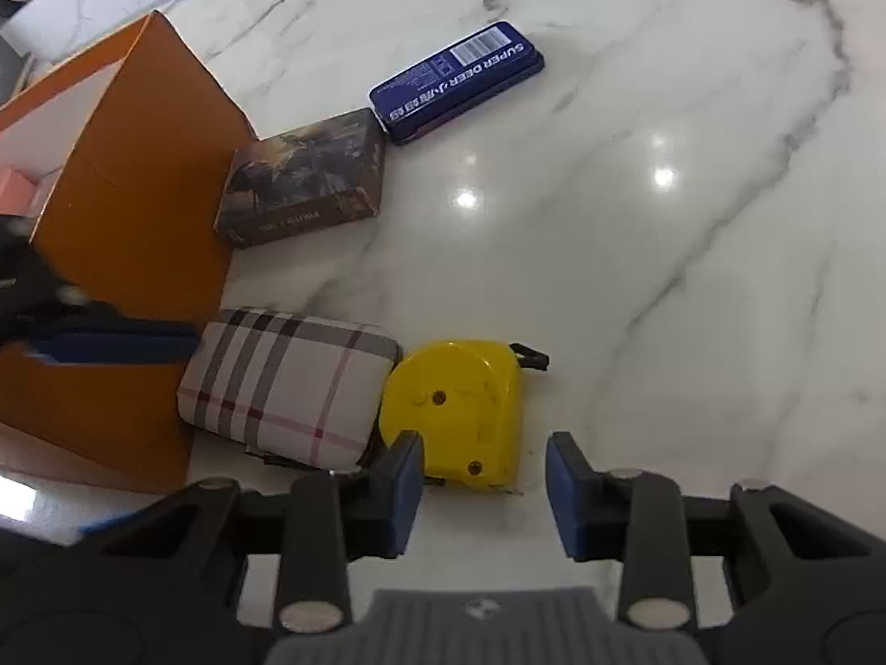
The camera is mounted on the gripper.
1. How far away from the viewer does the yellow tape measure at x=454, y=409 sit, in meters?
0.200 m from the camera.
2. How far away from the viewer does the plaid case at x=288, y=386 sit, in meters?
0.222 m from the camera.
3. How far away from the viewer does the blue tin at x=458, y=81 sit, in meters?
0.290 m from the camera.
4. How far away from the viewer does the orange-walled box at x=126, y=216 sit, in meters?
0.223 m from the camera.
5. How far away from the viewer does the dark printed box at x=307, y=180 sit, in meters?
0.271 m from the camera.
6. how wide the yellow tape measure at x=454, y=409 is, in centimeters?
Probably around 5.1 cm.
